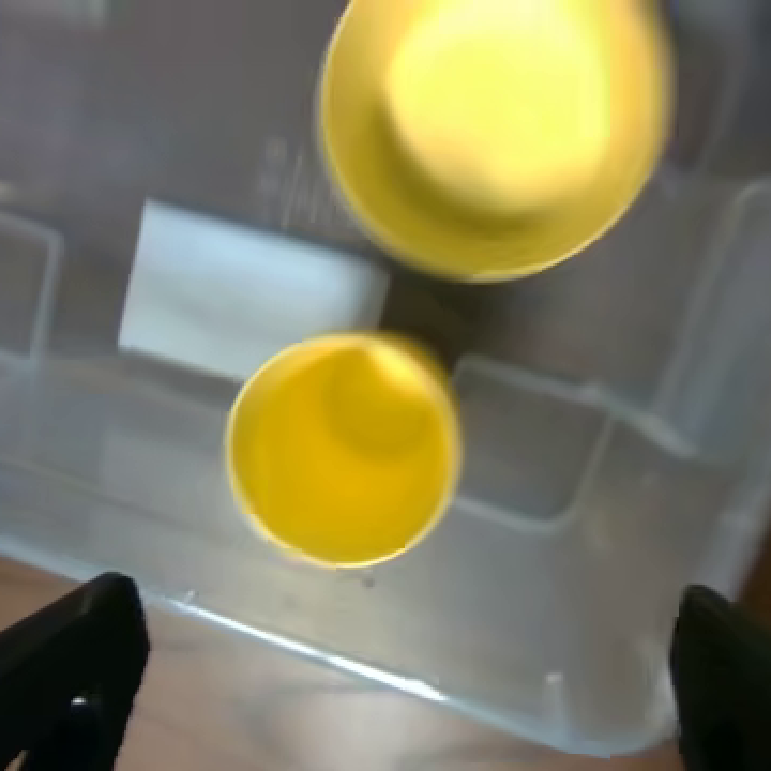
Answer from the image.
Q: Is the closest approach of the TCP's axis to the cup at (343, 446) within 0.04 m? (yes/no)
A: no
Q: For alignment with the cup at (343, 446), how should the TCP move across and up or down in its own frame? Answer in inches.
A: To line the gripper up with the cup at (343, 446) in its own frame, it should move 0.9 in left and 2.9 in down.
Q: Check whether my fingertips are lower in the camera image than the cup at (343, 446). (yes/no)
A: Yes.
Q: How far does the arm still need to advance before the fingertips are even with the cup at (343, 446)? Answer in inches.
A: Along where the gripper points, the separation between its tips and the cup at (343, 446) is 7.1 in.
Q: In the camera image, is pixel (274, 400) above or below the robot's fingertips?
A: Pixel (274, 400) appears above the robot's fingertips in the camera image.
